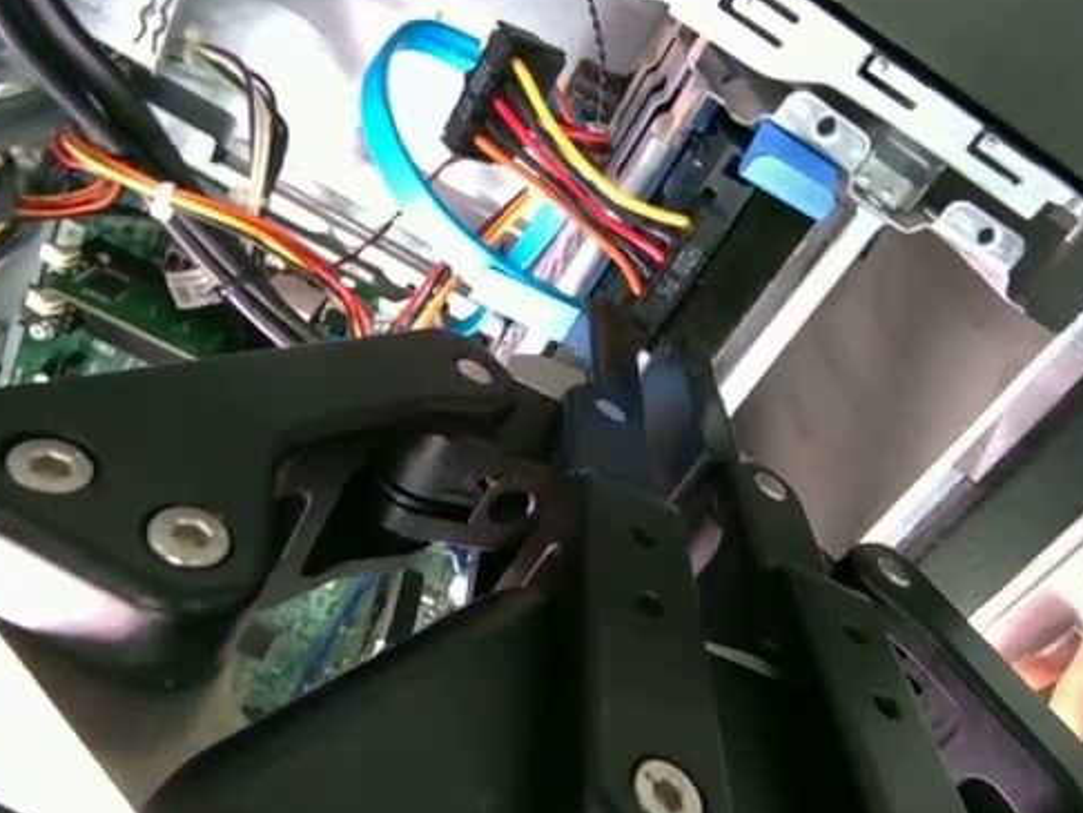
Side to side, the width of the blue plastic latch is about one centimetre.
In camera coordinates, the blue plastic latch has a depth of fifteen centimetres.
